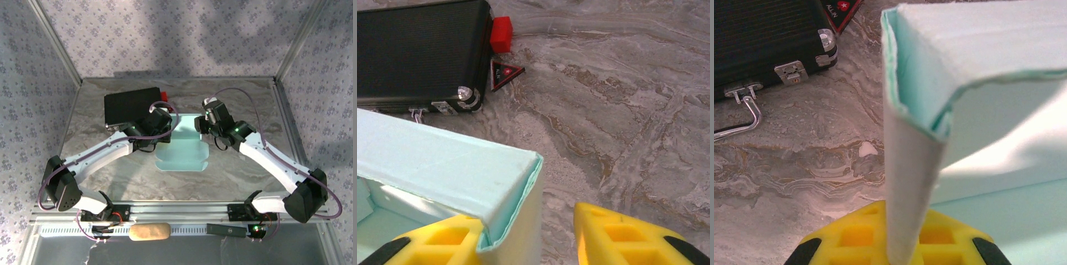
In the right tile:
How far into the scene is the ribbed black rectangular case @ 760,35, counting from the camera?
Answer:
202 millimetres.
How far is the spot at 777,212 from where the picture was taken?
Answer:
235 millimetres.
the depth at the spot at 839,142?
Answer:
259 millimetres.
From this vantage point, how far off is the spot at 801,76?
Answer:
242 millimetres.
